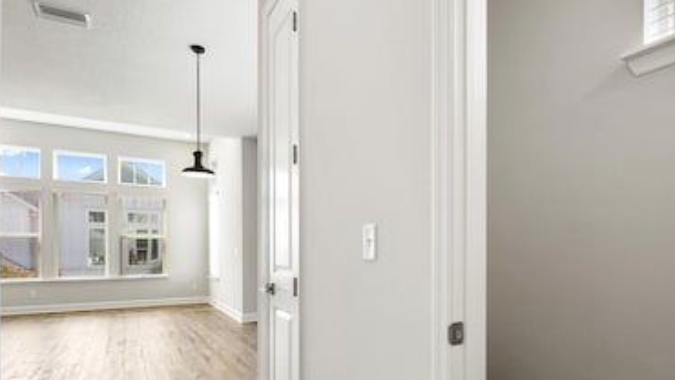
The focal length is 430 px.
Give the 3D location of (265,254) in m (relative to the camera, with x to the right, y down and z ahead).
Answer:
(-0.37, 0.37, 2.38)

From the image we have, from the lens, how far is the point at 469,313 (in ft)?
3.31

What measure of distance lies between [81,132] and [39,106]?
126 centimetres

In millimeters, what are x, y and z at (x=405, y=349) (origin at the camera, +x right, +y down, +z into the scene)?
(198, 454, 1139)

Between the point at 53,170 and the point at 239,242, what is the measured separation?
3046mm

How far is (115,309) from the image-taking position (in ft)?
23.5

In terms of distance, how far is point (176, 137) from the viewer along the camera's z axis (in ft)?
25.7

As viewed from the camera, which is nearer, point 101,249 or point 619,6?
point 619,6

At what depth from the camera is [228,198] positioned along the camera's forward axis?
7139mm

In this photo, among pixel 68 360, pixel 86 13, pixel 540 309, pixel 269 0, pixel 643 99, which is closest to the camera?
pixel 643 99

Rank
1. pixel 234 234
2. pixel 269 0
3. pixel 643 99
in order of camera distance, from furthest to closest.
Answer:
pixel 234 234 → pixel 269 0 → pixel 643 99

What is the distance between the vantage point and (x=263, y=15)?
2.56 metres

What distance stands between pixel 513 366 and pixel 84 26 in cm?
399

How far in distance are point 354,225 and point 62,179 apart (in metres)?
7.08

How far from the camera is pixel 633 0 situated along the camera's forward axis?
1.57 m

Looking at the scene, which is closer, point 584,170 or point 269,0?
point 584,170

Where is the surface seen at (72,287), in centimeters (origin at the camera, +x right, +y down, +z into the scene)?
(-401, 158, 702)

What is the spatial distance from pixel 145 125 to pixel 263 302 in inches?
210

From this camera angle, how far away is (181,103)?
227 inches

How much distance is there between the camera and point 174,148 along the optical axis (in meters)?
7.93

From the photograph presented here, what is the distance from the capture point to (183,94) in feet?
17.7

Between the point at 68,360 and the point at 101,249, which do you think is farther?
the point at 101,249

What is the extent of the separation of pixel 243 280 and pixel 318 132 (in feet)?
16.1
